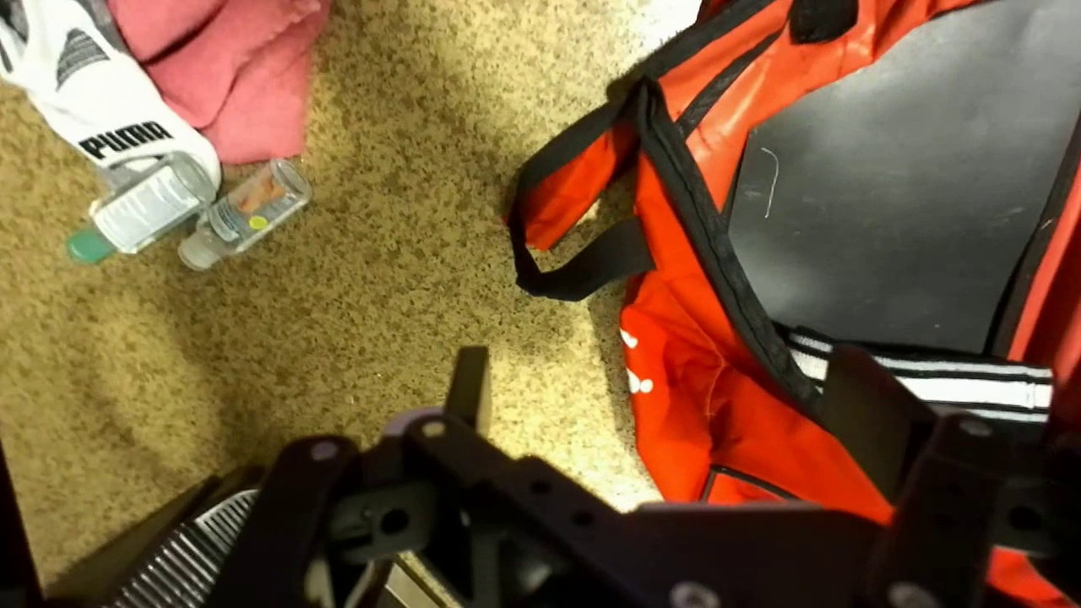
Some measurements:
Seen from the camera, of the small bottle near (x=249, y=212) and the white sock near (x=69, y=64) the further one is the small bottle.
